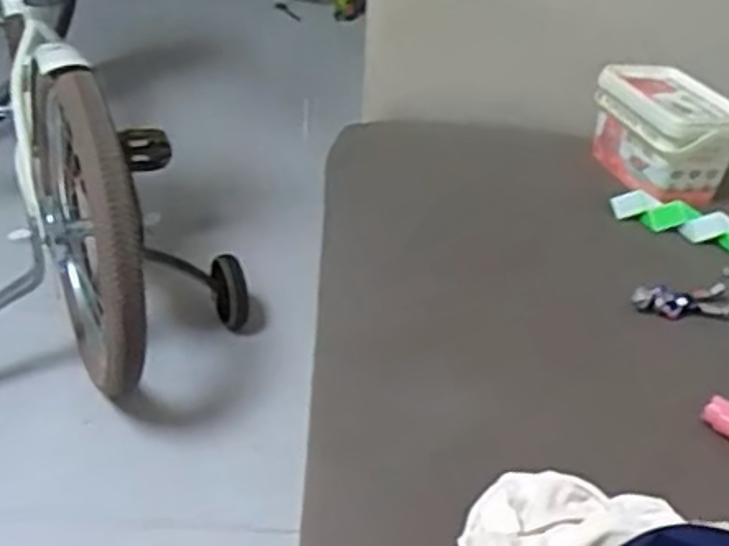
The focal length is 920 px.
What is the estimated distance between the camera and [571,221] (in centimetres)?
100.7

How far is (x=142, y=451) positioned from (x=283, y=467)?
216 mm

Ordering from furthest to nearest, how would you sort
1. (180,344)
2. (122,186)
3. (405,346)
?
1. (180,344)
2. (122,186)
3. (405,346)

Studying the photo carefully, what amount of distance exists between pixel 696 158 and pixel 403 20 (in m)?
0.470

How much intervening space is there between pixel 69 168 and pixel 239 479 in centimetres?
46.4

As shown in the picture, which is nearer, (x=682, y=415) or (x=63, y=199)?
(x=682, y=415)

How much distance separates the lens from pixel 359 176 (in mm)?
1049

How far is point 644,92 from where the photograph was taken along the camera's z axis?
107.2 cm

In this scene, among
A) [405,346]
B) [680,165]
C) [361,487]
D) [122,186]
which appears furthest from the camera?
[122,186]

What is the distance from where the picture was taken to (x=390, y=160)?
107.4cm

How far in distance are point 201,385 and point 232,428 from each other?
0.417ft

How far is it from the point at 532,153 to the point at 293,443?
48.6 centimetres

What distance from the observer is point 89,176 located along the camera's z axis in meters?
1.144

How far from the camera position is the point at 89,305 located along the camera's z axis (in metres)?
1.262

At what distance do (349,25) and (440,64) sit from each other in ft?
4.461

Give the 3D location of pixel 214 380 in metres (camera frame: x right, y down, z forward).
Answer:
(-0.219, 0.158, 1.351)

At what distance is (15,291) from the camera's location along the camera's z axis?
1275mm

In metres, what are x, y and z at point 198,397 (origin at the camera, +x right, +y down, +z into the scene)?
(-0.239, 0.179, 1.332)

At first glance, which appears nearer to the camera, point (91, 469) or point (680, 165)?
point (680, 165)

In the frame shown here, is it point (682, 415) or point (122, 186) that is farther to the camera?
point (122, 186)

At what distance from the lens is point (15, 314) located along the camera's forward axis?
4.262 ft

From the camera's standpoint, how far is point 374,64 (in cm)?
132.4

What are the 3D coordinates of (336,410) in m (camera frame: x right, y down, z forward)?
(-0.021, 0.106, 0.709)
